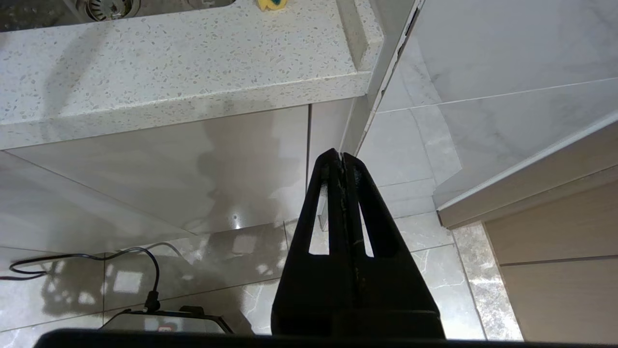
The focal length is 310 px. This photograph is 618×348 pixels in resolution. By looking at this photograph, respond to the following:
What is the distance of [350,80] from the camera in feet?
1.003

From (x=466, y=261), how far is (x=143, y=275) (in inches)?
40.33

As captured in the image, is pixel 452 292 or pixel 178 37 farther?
pixel 452 292

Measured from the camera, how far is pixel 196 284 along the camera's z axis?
959 mm

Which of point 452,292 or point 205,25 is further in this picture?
point 452,292

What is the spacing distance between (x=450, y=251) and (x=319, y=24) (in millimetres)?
931

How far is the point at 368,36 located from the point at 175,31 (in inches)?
7.25

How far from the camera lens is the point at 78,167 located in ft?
1.304

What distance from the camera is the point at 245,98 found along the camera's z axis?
0.297 meters

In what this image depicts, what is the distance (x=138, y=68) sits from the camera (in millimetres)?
285

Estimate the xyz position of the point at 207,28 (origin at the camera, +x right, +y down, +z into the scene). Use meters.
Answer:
(-0.100, -0.143, 0.302)

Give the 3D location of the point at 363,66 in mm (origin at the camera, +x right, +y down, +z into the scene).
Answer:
(50, -101, 290)

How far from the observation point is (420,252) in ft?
3.342

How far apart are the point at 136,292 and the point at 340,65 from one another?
986mm

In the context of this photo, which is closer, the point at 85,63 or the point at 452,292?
the point at 85,63

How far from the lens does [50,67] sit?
28.2 cm

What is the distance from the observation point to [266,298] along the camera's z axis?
957 millimetres

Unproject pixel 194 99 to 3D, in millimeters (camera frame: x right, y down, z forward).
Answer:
(-105, -69, 283)

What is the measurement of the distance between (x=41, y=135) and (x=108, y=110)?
7.8 centimetres

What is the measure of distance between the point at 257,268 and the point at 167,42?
2.635ft

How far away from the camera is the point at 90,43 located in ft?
0.956
